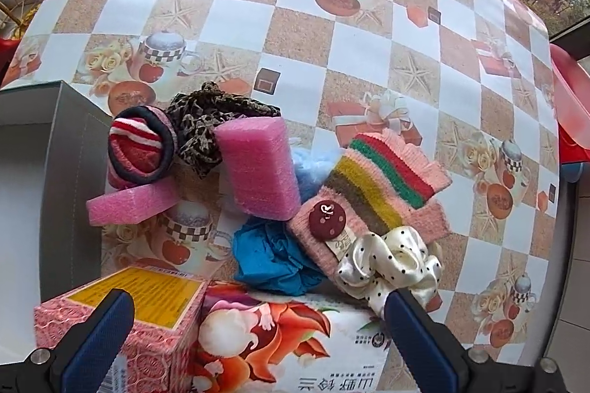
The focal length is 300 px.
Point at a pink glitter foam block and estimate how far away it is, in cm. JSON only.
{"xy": [254, 145], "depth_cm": 18.3}
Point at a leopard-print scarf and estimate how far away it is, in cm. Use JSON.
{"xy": [216, 104], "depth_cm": 23.3}
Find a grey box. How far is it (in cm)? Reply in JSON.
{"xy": [13, 165], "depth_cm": 25.3}
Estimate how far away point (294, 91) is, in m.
0.267
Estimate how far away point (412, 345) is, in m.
0.085
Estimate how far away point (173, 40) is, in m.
0.263
